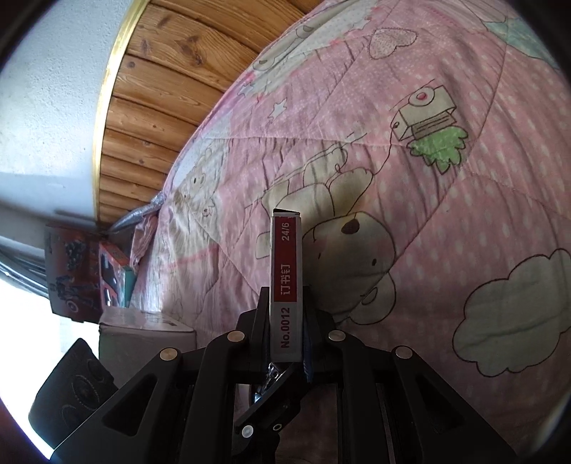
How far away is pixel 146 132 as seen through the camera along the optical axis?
343mm

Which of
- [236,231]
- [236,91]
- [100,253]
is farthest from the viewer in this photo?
[100,253]

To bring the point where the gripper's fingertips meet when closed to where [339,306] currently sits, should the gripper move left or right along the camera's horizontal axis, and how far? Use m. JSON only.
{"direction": "right", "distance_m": 0.028}

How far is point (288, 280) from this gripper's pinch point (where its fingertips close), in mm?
34

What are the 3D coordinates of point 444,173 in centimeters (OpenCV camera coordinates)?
(7.4, -2.9, 7.7)

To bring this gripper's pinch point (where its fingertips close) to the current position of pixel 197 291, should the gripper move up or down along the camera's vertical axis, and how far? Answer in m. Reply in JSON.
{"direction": "down", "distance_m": 0.030}

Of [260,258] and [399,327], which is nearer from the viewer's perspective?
[399,327]

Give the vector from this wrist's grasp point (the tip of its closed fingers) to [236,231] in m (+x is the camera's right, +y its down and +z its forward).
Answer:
(-0.044, -0.041, 0.072)

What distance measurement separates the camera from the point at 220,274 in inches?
8.20

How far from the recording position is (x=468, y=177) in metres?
0.07

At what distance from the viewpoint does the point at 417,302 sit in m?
0.08

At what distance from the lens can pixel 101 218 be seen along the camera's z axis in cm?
65.1

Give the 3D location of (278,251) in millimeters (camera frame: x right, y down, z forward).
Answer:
(-2, 7, 104)

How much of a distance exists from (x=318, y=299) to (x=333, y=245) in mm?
31

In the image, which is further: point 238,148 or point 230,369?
point 238,148

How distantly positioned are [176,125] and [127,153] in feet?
0.52

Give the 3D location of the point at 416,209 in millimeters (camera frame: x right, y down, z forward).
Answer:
(61, -12, 87)

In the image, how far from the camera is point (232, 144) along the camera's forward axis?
0.26 m

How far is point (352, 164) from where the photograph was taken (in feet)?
0.39

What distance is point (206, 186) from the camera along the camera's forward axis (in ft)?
0.97

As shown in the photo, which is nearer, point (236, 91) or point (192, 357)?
point (192, 357)

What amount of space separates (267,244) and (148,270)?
0.57 meters

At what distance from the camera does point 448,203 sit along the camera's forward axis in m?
0.07

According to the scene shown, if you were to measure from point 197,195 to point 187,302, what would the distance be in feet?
0.52

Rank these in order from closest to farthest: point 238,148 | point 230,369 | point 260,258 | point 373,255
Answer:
point 230,369, point 373,255, point 260,258, point 238,148

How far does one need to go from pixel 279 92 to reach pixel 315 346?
9.24 inches

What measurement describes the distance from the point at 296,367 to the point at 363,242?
69 mm
